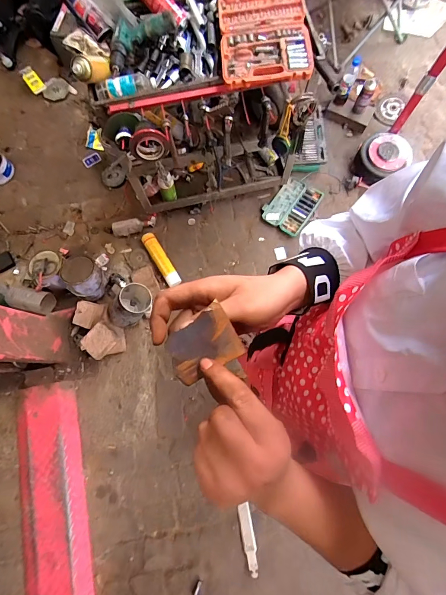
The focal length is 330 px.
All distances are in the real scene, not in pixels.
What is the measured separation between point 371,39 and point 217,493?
229.6cm

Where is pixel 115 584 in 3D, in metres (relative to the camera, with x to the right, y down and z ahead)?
(-0.433, 1.152, 1.305)

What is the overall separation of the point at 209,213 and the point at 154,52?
2.441ft

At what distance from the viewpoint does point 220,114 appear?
0.936m

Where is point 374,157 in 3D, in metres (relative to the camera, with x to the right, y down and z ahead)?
(0.723, -0.665, 1.548)

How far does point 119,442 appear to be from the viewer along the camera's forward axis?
4.655 feet

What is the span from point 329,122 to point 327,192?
0.375 metres

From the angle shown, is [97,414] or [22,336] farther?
[97,414]

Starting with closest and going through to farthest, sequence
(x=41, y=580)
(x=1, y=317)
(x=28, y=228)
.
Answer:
(x=1, y=317) < (x=41, y=580) < (x=28, y=228)

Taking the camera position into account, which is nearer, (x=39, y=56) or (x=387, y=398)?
(x=387, y=398)

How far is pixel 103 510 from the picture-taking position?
136.8cm

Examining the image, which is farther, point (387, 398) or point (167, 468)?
point (167, 468)

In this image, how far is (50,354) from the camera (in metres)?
1.283

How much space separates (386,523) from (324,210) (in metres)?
1.592

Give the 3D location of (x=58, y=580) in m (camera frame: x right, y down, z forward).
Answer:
(-0.644, 1.112, 1.277)

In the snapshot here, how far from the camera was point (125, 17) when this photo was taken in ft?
3.112

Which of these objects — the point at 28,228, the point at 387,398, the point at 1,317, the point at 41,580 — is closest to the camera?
the point at 387,398

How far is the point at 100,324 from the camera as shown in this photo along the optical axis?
4.639 ft

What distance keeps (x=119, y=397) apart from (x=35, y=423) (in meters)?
0.371

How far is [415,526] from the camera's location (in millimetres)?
248

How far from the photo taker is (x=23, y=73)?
5.666 ft

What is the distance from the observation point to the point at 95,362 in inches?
58.67

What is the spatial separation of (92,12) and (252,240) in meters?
1.012
